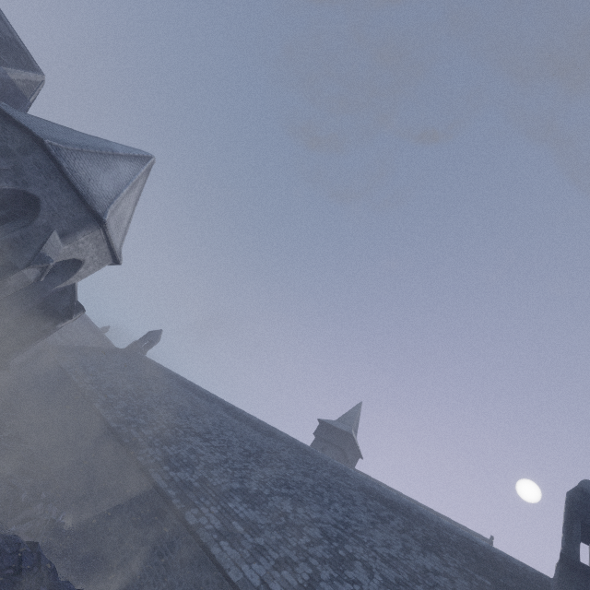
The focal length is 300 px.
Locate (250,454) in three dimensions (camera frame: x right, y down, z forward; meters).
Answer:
(-2.44, 8.68, 16.11)

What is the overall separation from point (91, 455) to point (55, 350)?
72.8 ft

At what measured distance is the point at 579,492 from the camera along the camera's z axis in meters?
11.6

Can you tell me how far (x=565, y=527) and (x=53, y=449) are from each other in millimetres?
24567

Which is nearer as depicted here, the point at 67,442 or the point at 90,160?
the point at 90,160

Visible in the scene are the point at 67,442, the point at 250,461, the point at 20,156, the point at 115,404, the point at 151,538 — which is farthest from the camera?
the point at 115,404

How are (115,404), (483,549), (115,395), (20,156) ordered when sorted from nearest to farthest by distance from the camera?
(20,156), (483,549), (115,404), (115,395)

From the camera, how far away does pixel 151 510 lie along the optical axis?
37.4ft

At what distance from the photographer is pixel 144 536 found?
10.7 meters

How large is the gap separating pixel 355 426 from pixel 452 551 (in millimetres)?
21826

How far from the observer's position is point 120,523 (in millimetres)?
11445

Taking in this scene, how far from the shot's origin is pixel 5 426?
13.2 meters

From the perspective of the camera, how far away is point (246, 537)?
32.9 feet

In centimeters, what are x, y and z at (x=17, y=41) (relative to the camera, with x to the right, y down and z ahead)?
(-1362, -1249, 1451)

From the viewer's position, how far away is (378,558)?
10.1 m

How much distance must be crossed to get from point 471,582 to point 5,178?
19.6 metres

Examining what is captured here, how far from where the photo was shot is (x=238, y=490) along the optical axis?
1253 cm

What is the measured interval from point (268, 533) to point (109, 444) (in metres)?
10.2

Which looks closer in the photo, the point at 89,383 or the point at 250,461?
the point at 250,461

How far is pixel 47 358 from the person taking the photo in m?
29.8

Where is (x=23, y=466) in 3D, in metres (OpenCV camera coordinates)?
(-10.58, 6.66, 11.49)

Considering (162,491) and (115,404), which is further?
(115,404)

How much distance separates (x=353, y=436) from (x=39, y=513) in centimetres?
2537
